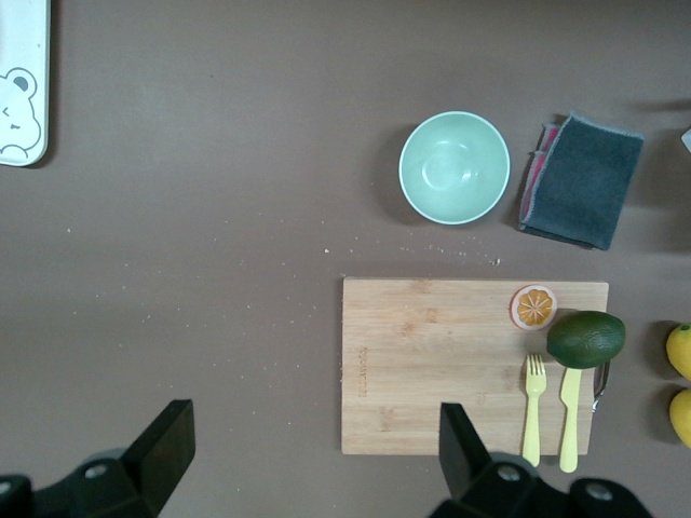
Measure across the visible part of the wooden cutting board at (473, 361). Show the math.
Actual size ~ 18.7 cm
Edge pixels: (472, 421), (475, 280)
Size in the image = sqrt((475 - 472)**2 + (421 - 280)**2) = 141 px
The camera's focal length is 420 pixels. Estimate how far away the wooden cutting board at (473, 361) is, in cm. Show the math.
Distance = focal length * actual size / size in the image = 420 * 18.7 / 141 = 55.7 cm
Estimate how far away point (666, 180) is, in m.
0.50
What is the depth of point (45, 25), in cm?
46.8
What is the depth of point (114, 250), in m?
0.52
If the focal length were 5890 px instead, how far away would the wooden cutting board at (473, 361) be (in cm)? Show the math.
Distance = focal length * actual size / size in the image = 5890 * 18.7 / 141 = 781.2 cm
